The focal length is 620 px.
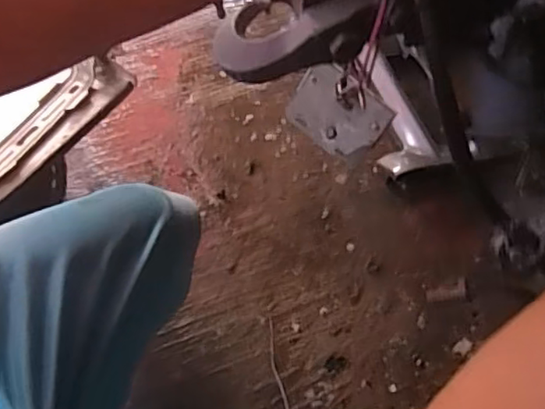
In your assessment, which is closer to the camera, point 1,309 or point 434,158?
point 1,309

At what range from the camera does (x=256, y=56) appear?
44.4 cm

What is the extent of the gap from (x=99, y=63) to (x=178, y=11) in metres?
0.542

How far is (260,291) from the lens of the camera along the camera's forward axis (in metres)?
0.888

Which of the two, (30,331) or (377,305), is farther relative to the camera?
(377,305)

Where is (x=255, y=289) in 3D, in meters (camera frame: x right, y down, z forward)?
(-0.024, 0.122, 0.889)

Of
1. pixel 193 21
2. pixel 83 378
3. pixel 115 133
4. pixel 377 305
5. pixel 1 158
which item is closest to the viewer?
pixel 83 378

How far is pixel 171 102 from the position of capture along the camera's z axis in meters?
1.120

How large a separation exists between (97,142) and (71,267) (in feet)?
1.739

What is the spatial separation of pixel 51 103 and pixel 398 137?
55.9cm

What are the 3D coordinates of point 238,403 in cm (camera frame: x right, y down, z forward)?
(-4.4, 25.7, 80.5)

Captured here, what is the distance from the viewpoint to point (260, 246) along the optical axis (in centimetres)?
93.8

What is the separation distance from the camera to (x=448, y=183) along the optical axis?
37.89 inches

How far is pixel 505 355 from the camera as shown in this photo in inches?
8.59

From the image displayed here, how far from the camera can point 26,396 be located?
0.514 meters

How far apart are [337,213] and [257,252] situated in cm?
13.9

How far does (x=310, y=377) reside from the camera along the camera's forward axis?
814mm

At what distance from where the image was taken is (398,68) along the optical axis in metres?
1.150

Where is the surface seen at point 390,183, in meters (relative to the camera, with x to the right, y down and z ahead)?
(0.189, -0.033, 0.993)

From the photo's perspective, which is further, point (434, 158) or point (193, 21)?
point (193, 21)

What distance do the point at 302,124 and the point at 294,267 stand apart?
228 millimetres

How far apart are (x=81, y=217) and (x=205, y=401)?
33.1 centimetres

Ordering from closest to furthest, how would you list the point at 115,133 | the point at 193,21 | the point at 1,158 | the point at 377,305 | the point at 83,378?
the point at 83,378 < the point at 1,158 < the point at 377,305 < the point at 115,133 < the point at 193,21
